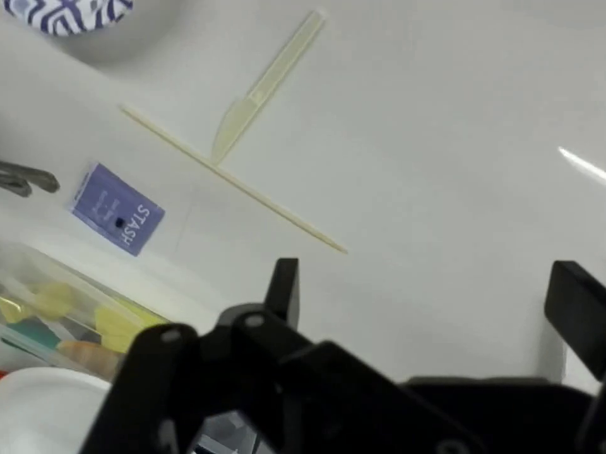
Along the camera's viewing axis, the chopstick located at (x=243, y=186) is 15.6 in out.
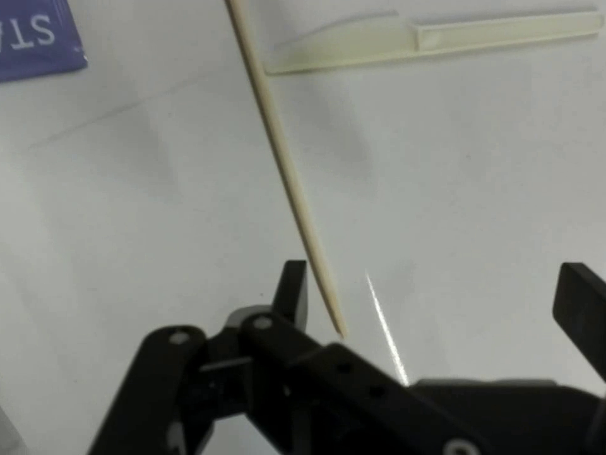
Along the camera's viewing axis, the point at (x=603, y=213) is 8.3 in out.
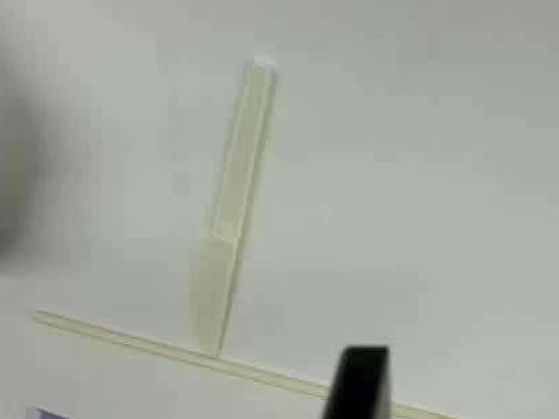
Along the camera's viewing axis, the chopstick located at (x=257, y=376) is 18.3 in out.
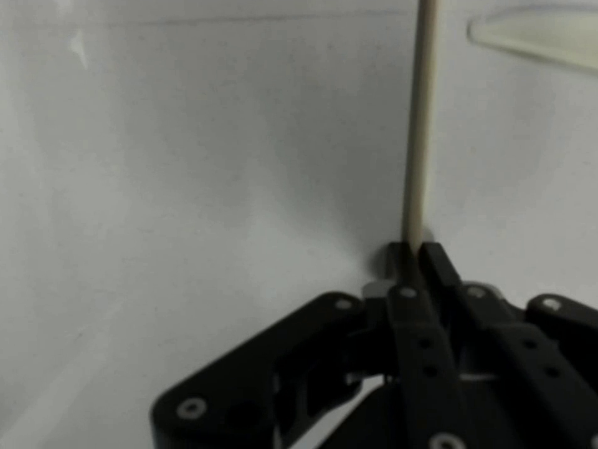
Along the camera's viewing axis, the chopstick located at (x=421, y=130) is 6.0 in out.
